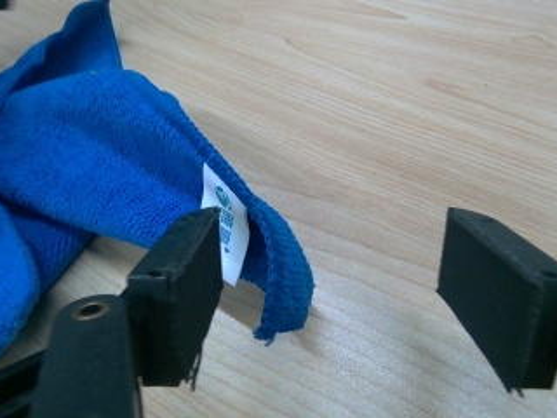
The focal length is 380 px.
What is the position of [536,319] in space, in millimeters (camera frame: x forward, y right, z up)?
(63, 45, -19)

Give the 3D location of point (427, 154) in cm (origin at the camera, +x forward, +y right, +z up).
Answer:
(16.9, 6.8, 2.5)

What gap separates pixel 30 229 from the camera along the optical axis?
166mm

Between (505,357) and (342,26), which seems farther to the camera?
(342,26)

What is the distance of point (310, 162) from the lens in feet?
0.575

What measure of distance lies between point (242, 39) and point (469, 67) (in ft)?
0.446

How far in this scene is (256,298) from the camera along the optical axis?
0.143m

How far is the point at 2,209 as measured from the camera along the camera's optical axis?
0.552 feet

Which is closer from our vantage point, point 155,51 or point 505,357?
point 505,357

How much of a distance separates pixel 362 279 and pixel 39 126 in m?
0.159

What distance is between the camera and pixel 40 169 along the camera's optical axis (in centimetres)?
17.1

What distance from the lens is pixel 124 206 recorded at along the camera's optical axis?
152 mm

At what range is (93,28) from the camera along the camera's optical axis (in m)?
0.245

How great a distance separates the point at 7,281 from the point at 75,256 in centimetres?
2.4

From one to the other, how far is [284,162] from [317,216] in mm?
34

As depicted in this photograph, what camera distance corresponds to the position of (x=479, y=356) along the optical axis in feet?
0.391

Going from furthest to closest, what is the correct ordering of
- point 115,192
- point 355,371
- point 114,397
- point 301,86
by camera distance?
point 301,86, point 115,192, point 355,371, point 114,397

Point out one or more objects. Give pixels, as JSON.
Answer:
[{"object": "white label", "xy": [227, 229]}, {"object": "cloth", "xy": [282, 288]}]
